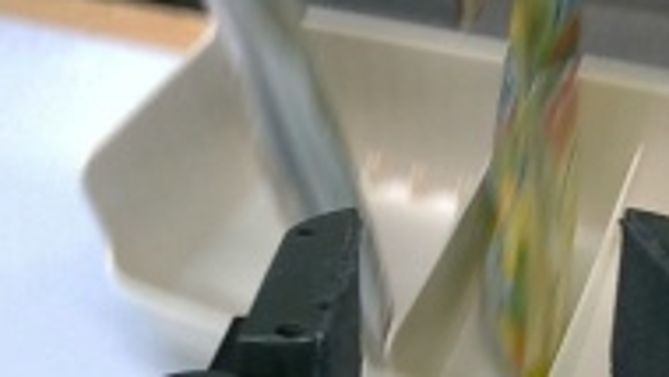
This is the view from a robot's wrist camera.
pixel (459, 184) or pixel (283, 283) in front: Pixel (283, 283).
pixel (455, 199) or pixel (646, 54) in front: Pixel (455, 199).
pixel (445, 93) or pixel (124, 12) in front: Pixel (445, 93).
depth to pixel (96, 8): 0.624 m.
